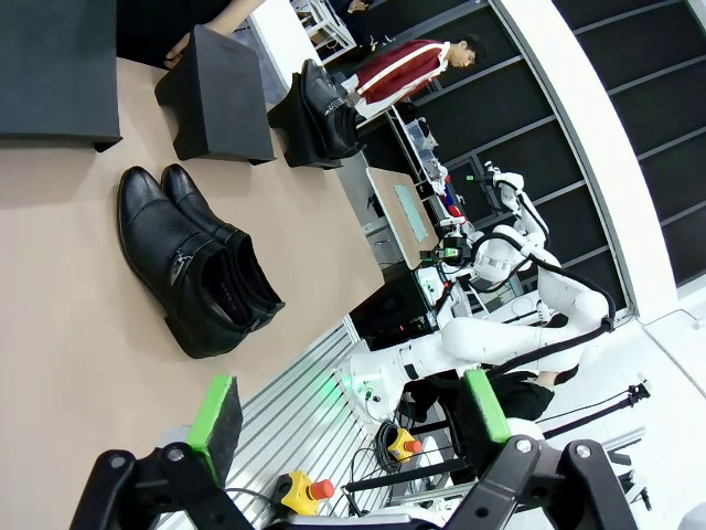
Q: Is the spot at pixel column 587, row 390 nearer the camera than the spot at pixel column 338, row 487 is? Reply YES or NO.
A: NO
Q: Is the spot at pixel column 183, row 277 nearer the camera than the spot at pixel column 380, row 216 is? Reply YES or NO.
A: YES
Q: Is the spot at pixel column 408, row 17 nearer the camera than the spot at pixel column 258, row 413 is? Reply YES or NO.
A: NO
